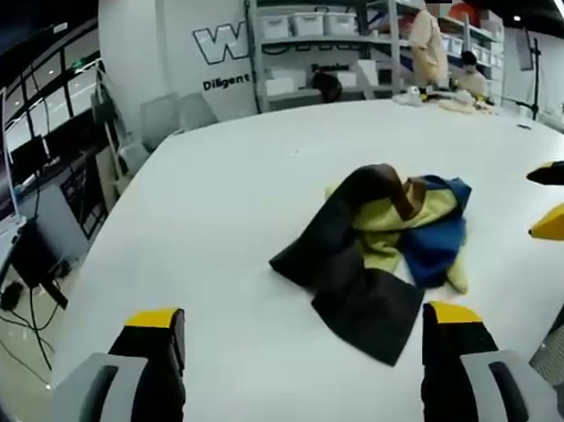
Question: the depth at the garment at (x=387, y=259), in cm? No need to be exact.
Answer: 24 cm.

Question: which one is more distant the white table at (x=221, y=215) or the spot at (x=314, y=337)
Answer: The white table at (x=221, y=215).

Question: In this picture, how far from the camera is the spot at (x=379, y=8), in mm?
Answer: 2003 mm.

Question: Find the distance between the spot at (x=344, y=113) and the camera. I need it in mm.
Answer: 869 mm.

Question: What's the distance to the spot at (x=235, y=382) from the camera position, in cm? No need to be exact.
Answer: 16 cm.

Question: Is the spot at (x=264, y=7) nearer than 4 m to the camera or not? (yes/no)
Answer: Yes.

